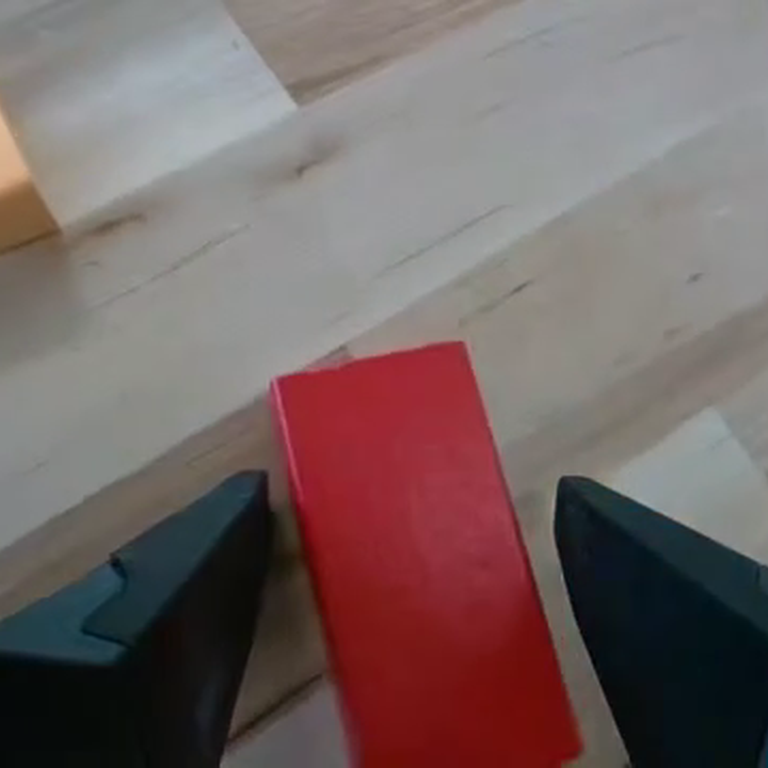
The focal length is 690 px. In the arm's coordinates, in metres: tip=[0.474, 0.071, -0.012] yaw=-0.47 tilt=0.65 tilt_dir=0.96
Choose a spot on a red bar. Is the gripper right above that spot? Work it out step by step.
Red bar: pixel (419, 557)
Spot straight below the gripper: (424, 511)
Offset right in the picture ~ -0.004 m
Offset up in the picture ~ -0.009 m
Picture right, in the arm's axes = (cos(yaw), sin(yaw)) = (cos(-0.47), sin(-0.47)) = (0.892, -0.453)
Picture up, in the arm's axes = (-sin(yaw), cos(yaw)) = (0.453, 0.892)
Move = offset right * picture right + offset up * picture up = -0.004 * (0.892, -0.453) + (-0.009) * (0.453, 0.892) = (-0.008, -0.006) m
New position = tip + move = (0.474, 0.071) + (-0.008, -0.006) = (0.466, 0.065) m
Length of the move = sqrt((-0.008)**2 + (-0.006)**2) = 0.010 m
Lined up (within 0.02 m)? 0.010 < 0.02, so yes
